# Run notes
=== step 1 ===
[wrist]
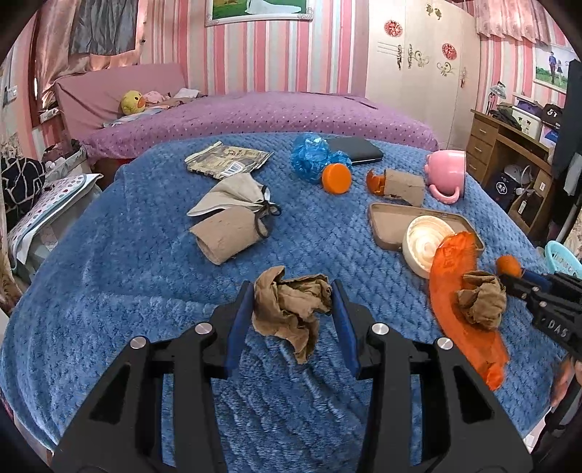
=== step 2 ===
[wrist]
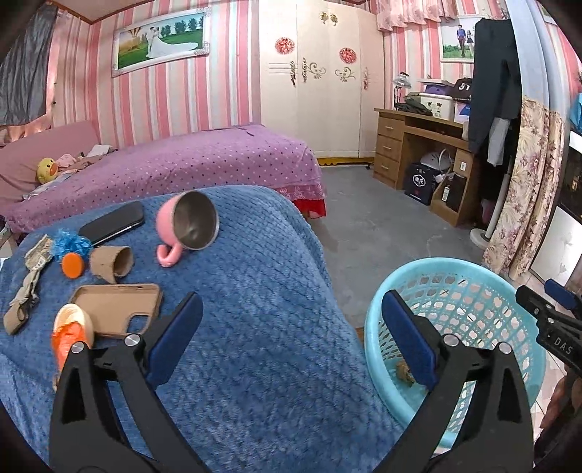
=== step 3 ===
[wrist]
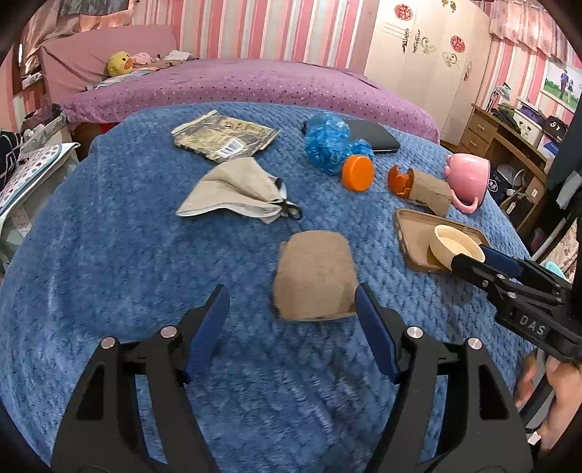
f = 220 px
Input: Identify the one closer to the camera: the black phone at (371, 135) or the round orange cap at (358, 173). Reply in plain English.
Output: Of the black phone at (371, 135) and the round orange cap at (358, 173), the camera is closer to the round orange cap.
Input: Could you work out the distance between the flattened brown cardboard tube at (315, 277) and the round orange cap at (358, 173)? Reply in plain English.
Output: The segment joining the flattened brown cardboard tube at (315, 277) and the round orange cap at (358, 173) has a length of 141 millimetres.
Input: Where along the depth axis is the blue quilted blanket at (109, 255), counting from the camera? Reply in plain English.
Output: The camera's distance to the blue quilted blanket at (109, 255) comes out to 132 millimetres.
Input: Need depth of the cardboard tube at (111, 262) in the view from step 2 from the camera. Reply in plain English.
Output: The cardboard tube at (111, 262) in the view from step 2 lies at roughly 209 millimetres from the camera.
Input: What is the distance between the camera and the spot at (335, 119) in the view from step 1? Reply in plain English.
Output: The estimated depth of the spot at (335, 119) in the view from step 1 from the camera is 904 millimetres.
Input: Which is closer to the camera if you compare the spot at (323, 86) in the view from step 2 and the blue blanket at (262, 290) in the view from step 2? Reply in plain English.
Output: Of the two, the spot at (323, 86) in the view from step 2 and the blue blanket at (262, 290) in the view from step 2, the one nearest the camera is the blue blanket at (262, 290) in the view from step 2.
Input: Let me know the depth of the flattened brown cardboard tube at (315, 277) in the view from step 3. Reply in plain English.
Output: Judging by eye, the flattened brown cardboard tube at (315, 277) in the view from step 3 is 125 millimetres from the camera.
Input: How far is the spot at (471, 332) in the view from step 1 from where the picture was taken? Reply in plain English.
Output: Relative to the camera, the spot at (471, 332) in the view from step 1 sits at a depth of 121 millimetres.
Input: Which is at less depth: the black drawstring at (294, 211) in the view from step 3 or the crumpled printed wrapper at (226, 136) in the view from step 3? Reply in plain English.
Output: Between the black drawstring at (294, 211) in the view from step 3 and the crumpled printed wrapper at (226, 136) in the view from step 3, the one closer to the camera is the black drawstring.
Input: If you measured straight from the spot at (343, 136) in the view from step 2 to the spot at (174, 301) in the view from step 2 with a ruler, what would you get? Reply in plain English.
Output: The Euclidean distance from the spot at (343, 136) in the view from step 2 to the spot at (174, 301) in the view from step 2 measures 2654 millimetres.
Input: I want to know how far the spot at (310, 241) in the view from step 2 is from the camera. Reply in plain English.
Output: The estimated depth of the spot at (310, 241) in the view from step 2 from the camera is 421 millimetres.
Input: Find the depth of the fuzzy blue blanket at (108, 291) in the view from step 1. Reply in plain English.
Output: From where the picture was taken, the fuzzy blue blanket at (108, 291) in the view from step 1 is about 141 millimetres away.
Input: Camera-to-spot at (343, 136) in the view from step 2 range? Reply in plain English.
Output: The range from the camera to the spot at (343, 136) in the view from step 2 is 2454 millimetres.
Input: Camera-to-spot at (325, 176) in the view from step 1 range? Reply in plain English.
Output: The spot at (325, 176) in the view from step 1 lies at roughly 270 millimetres from the camera.
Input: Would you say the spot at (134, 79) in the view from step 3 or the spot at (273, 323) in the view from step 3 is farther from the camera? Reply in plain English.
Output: Measured from the camera, the farther of the spot at (134, 79) in the view from step 3 and the spot at (273, 323) in the view from step 3 is the spot at (134, 79) in the view from step 3.
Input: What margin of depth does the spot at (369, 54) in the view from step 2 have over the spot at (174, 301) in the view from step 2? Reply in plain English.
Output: The distance from the camera to the spot at (369, 54) in the view from step 2 exceeds that to the spot at (174, 301) in the view from step 2 by 1785 millimetres.
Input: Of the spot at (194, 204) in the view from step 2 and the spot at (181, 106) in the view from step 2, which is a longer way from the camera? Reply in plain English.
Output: Between the spot at (181, 106) in the view from step 2 and the spot at (194, 204) in the view from step 2, the one that lies farther from the camera is the spot at (181, 106) in the view from step 2.
